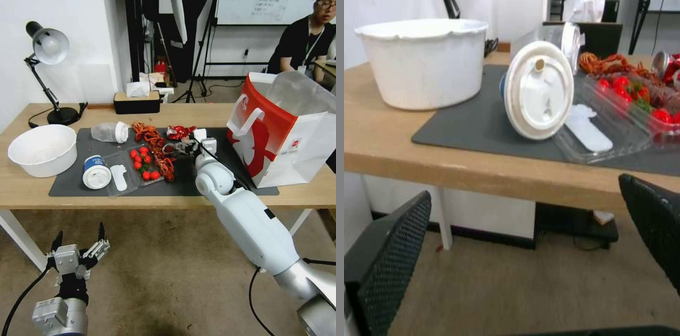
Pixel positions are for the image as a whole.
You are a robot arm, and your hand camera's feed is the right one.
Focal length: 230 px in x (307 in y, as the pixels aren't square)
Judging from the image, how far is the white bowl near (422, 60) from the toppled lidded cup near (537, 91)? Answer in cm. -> 18.1 cm
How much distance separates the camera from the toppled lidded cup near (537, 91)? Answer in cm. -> 26.9 cm
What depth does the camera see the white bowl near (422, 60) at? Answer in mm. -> 332 mm
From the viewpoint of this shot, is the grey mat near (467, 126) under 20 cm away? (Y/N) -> N
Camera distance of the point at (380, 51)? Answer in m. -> 0.330 m
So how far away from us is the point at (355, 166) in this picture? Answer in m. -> 0.283 m
